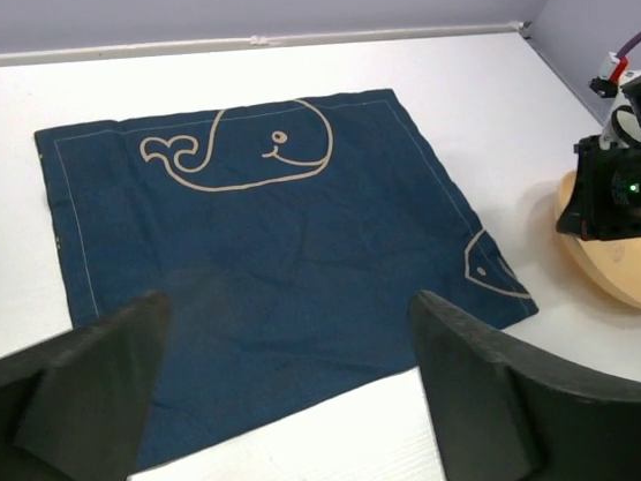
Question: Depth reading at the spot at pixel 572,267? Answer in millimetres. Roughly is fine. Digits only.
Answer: 552

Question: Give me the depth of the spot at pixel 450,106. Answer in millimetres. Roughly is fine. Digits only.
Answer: 665

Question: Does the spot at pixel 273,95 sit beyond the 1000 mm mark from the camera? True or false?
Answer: False

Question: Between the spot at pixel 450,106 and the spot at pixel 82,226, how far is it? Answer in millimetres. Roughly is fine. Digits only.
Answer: 515

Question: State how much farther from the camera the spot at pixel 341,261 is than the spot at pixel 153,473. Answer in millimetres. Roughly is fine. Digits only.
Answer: 140

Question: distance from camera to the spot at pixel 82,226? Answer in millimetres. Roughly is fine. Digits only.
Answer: 425

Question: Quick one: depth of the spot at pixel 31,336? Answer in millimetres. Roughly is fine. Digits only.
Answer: 364

